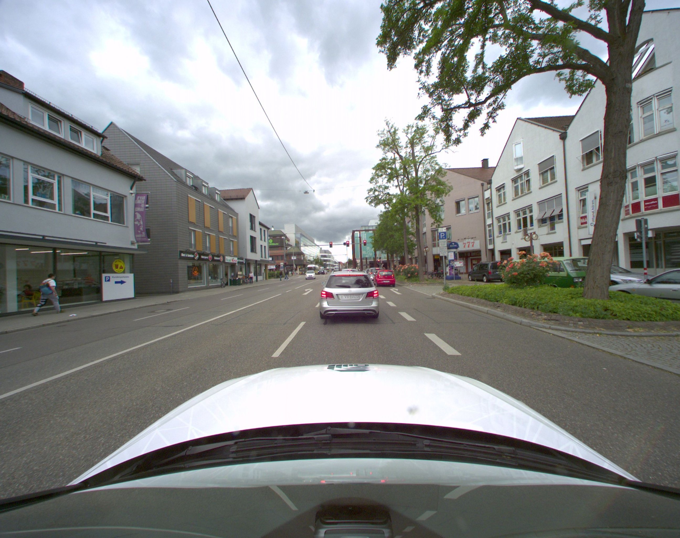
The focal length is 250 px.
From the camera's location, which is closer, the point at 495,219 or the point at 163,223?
the point at 163,223

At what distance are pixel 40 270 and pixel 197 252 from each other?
9.58 m

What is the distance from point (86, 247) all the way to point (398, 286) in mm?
19850

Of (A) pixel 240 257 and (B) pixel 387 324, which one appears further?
(A) pixel 240 257

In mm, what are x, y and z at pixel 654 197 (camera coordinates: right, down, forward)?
(17418, -3906, 14321)

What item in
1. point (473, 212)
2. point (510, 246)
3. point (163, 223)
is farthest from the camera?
point (473, 212)

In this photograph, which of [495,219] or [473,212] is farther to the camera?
[473,212]

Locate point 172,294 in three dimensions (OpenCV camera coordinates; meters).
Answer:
(-13.69, 2.14, 20.20)

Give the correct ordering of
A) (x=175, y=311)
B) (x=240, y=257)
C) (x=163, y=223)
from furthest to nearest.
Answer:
(x=240, y=257), (x=163, y=223), (x=175, y=311)

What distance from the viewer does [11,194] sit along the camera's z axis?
1062 centimetres

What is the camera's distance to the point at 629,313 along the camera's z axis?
19.5 ft

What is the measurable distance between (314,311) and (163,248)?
17.9 metres

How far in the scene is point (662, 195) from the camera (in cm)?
1404

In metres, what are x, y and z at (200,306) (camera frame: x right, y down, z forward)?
(-6.67, 1.78, 11.77)

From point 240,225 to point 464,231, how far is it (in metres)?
31.3

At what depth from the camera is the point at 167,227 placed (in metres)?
20.4

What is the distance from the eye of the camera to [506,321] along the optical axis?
705 cm

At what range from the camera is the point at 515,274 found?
9.41m

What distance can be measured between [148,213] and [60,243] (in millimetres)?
10160

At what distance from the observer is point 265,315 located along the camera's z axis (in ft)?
28.5

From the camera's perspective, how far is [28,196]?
36.7ft

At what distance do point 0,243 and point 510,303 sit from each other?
64.1 ft

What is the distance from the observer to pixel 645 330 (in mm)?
5425
